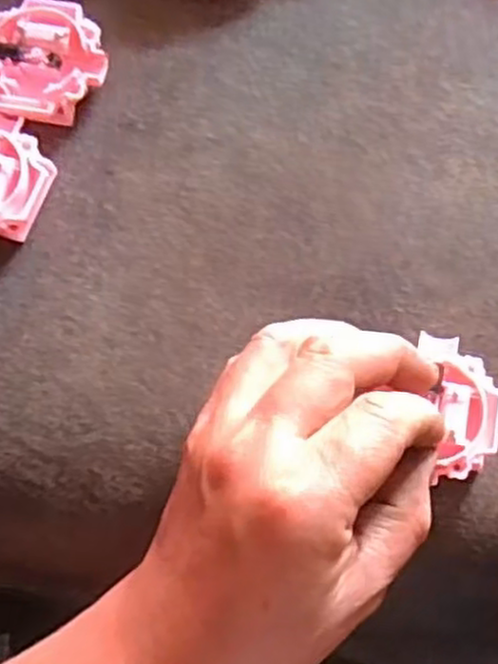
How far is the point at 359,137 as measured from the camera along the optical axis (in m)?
0.314

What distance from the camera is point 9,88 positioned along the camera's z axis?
12.83 inches

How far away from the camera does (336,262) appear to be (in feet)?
0.985

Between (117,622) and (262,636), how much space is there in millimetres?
54

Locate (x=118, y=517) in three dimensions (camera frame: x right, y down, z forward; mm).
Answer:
(-49, 72, 291)

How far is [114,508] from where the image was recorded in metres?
0.290

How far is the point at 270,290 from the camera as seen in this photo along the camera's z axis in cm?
30.1

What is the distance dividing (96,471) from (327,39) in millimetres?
207

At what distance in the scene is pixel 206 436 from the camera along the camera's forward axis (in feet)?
0.776

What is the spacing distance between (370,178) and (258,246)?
5.5cm

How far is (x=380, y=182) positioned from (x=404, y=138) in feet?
0.075

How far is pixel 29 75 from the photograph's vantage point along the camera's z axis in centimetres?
32.7

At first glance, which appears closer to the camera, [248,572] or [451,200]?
[248,572]

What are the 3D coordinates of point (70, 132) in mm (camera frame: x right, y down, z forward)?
(-74, -84, 329)

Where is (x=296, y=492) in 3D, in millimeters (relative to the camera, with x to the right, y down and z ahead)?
(14, 45, 206)

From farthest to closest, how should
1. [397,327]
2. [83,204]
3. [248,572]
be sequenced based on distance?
[83,204] → [397,327] → [248,572]

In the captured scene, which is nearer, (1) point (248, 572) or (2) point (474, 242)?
(1) point (248, 572)

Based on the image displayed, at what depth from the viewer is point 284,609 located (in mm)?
213

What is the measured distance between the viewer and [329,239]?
11.91 inches

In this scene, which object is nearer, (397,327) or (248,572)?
(248,572)

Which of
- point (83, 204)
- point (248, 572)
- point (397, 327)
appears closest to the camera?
point (248, 572)

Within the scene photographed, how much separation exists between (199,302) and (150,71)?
108 millimetres

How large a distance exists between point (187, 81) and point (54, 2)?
6.3 cm
